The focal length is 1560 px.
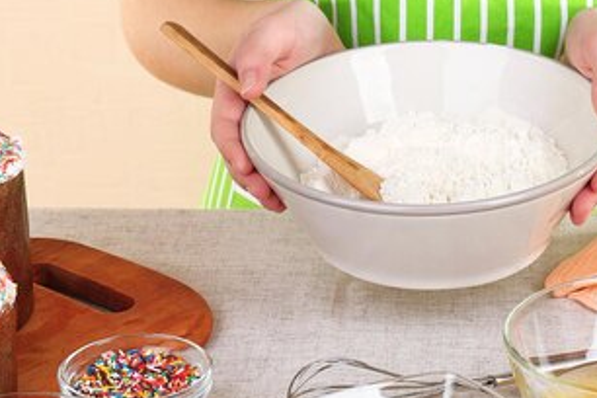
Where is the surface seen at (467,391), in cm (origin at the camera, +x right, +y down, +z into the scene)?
(12, 13, 109)

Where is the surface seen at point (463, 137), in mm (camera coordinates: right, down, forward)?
(145, -54, 1373)

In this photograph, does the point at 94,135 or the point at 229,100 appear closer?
the point at 229,100

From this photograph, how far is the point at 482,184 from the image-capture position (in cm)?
130

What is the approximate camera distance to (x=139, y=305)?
1313mm

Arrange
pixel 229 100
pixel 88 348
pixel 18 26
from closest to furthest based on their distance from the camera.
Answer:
pixel 88 348, pixel 229 100, pixel 18 26

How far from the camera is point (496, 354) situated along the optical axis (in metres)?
1.21

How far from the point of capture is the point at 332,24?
1.72 m

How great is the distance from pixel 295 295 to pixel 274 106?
6.8 inches

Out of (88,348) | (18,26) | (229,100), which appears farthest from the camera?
(18,26)

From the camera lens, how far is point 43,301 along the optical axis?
4.39 feet

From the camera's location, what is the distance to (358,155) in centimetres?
137

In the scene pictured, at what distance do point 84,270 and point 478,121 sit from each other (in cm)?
38

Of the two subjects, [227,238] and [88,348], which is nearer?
[88,348]

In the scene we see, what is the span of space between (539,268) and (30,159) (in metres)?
1.84

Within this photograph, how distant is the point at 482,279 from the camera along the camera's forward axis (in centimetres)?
125

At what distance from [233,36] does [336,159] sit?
0.36 meters

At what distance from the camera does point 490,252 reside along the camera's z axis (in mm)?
1222

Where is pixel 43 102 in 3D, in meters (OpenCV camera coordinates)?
(-0.48, -0.18, 3.01)

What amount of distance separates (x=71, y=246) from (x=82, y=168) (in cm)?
164

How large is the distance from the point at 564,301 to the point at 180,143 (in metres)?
1.90

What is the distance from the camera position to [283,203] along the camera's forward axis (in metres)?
1.36

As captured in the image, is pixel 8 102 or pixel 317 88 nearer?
pixel 317 88
